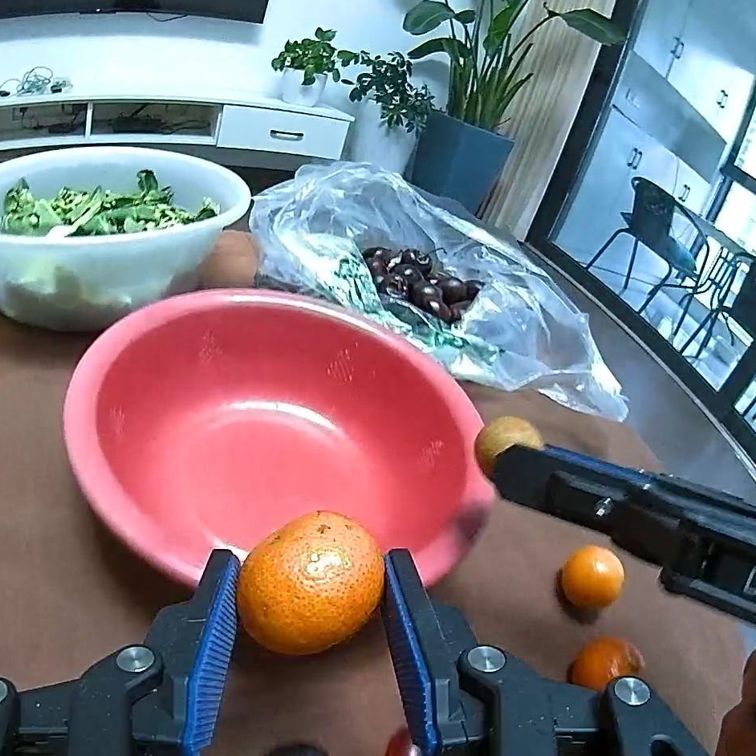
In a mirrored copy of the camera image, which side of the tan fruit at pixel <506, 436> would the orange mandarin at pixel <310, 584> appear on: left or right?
Right

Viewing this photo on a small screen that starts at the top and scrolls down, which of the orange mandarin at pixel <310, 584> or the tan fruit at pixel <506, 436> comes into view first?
The tan fruit

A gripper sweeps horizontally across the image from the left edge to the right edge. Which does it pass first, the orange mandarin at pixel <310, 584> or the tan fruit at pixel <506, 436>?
The orange mandarin

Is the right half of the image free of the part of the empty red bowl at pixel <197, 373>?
Yes

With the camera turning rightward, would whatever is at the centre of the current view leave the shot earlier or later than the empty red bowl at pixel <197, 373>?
Later

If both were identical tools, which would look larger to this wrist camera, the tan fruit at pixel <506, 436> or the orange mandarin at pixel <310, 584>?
The orange mandarin

